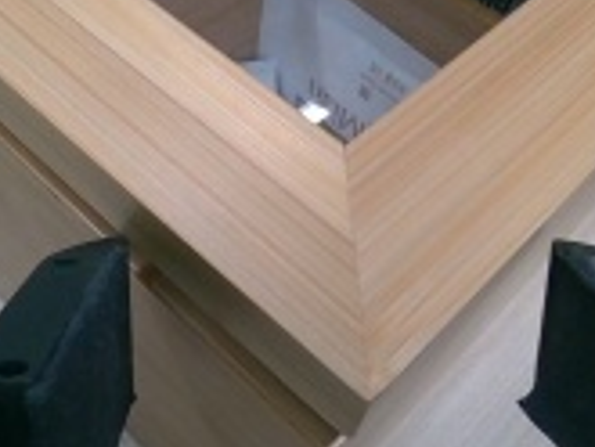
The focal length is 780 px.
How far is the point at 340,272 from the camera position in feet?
0.28

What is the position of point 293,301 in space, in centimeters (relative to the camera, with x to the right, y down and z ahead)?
(0.0, 0.8, 8.4)

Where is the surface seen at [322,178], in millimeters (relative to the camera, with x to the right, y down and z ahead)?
(3, -5, 93)

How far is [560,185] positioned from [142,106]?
0.173 feet

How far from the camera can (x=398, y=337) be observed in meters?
0.08

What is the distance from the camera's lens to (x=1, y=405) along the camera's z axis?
0.206ft

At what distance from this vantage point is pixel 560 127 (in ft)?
0.34

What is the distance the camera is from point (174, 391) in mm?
114

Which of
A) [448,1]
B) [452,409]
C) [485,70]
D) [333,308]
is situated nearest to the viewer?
[333,308]

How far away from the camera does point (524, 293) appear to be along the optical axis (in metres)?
0.20

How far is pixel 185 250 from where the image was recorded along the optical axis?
0.09 meters

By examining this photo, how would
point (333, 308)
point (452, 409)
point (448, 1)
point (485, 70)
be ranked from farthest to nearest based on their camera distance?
point (452, 409) → point (448, 1) → point (485, 70) → point (333, 308)

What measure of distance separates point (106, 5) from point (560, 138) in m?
0.06

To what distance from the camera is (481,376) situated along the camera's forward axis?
18.5cm

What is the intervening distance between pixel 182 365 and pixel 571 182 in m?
0.06

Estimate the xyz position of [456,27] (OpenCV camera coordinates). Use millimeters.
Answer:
(29, -35, 144)

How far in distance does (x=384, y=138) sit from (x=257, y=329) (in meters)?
0.03

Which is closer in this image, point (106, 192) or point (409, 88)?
point (106, 192)

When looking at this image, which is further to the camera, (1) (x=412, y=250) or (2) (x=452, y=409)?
(2) (x=452, y=409)

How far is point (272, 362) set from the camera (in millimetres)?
89
